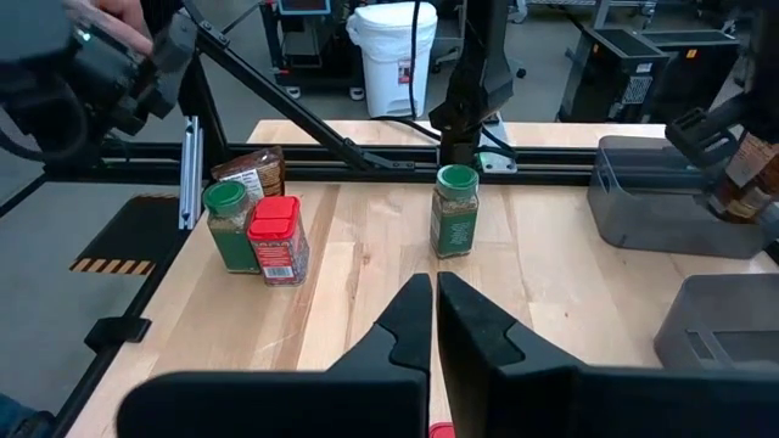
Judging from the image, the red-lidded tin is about 99mm long.
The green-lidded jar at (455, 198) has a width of 48mm.
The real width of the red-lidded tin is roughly 57mm.
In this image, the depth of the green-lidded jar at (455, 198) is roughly 416mm.
